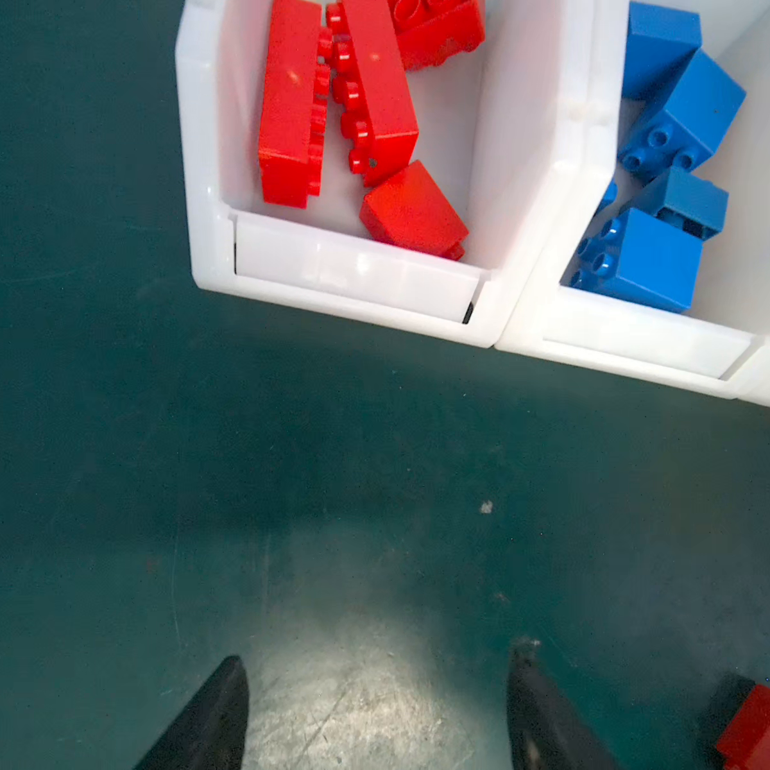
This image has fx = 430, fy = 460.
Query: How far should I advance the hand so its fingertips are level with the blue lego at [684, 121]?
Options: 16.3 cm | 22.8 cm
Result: 16.3 cm
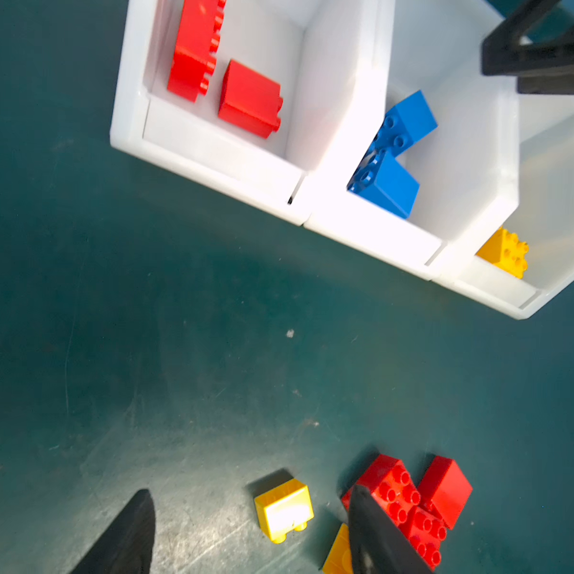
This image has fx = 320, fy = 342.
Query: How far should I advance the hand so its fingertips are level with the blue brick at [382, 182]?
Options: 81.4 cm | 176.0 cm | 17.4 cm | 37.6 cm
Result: 17.4 cm
